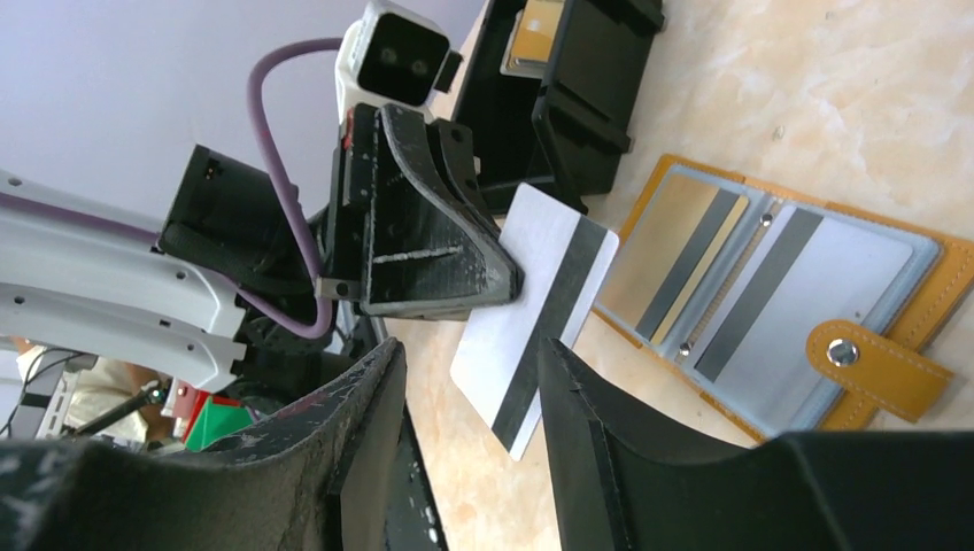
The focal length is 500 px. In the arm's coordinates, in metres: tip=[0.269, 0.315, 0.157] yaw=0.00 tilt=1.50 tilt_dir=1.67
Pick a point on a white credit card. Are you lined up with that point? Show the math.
White credit card: at (530, 293)
Spot straight below the gripper: (709, 427)
Offset right in the picture ≈ 0.002 m
Offset up in the picture ≈ 0.026 m
Picture right, in the arm's axes = (cos(yaw), sin(yaw)) = (cos(0.00), sin(0.00)) = (1.000, 0.000)
Picture up, in the arm's axes = (-sin(yaw), cos(yaw)) = (0.000, 1.000)
Move = offset right × picture right + offset up × picture up = 0.002 × (1.000, 0.000) + 0.026 × (0.000, 1.000) = (0.002, 0.026) m
New position = tip + move = (0.269, 0.315) + (0.002, 0.026) = (0.271, 0.341) m
Distance to move = √(0.002² + 0.026²) = 0.026 m
Lined up (within 0.02 m)? 0.026 ≥ 0.02, so no
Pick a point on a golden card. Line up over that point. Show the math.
Golden card: at (534, 33)
Spot straight below the gripper: (709, 427)
Offset right in the picture ≈ -0.028 m
Offset up in the picture ≈ 0.279 m
Picture right, in the arm's axes = (cos(yaw), sin(yaw)) = (cos(0.00), sin(0.00)) = (1.000, 0.000)
Picture up, in the arm's axes = (-sin(yaw), cos(yaw)) = (0.000, 1.000)
Move = offset right × picture right + offset up × picture up = -0.028 × (1.000, 0.000) + 0.279 × (0.000, 1.000) = (-0.028, 0.279) m
New position = tip + move = (0.269, 0.315) + (-0.028, 0.279) = (0.241, 0.594) m
Distance to move = √((-0.028)² + 0.279²) = 0.280 m
Lined up before moving (within 0.02 m)? 0.280 ≥ 0.02, so no
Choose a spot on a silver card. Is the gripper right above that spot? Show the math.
Silver card: at (821, 293)
Spot straight below the gripper: (709, 427)
Offset right in the picture ≈ 0.061 m
Offset up in the picture ≈ 0.040 m
Picture right, in the arm's axes = (cos(yaw), sin(yaw)) = (cos(0.00), sin(0.00)) = (1.000, 0.000)
Picture up, in the arm's axes = (-sin(yaw), cos(yaw)) = (0.000, 1.000)
Move = offset right × picture right + offset up × picture up = 0.061 × (1.000, 0.000) + 0.040 × (0.000, 1.000) = (0.061, 0.040) m
New position = tip + move = (0.269, 0.315) + (0.061, 0.040) = (0.330, 0.355) m
Distance to move = √(0.061² + 0.040²) = 0.073 m
Lined up (within 0.02 m)? 0.073 ≥ 0.02, so no
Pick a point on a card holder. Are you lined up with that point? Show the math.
Card holder: at (884, 373)
Spot straight below the gripper: (709, 427)
Offset right in the picture ≈ 0.071 m
Offset up in the picture ≈ 0.000 m
Picture right, in the arm's axes = (cos(yaw), sin(yaw)) = (cos(0.00), sin(0.00)) = (1.000, 0.000)
Picture up, in the arm's axes = (-sin(yaw), cos(yaw)) = (0.000, 1.000)
Move = offset right × picture right + offset up × picture up = 0.071 × (1.000, 0.000) + 0.000 × (0.000, 1.000) = (0.071, 0.000) m
New position = tip + move = (0.269, 0.315) + (0.071, 0.000) = (0.340, 0.315) m
Distance to move = √(0.071² + 0.000²) = 0.071 m
Lined up (within 0.02 m)? 0.071 ≥ 0.02, so no
